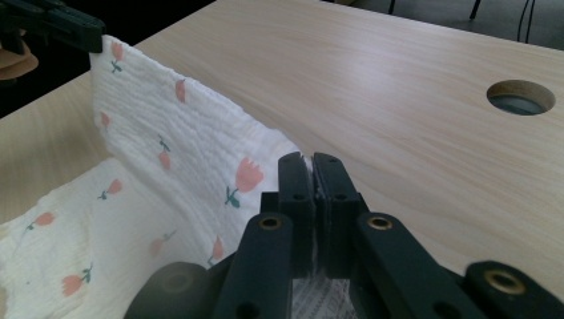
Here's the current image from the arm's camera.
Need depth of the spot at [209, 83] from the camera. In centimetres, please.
38.8 centimetres

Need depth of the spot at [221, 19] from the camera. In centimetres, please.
52.1 centimetres

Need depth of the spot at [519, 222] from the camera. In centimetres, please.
19.0 centimetres

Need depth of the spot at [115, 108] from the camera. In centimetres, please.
26.5 centimetres

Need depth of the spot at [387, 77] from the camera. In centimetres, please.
31.3 centimetres

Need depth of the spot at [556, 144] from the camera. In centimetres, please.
22.0 centimetres

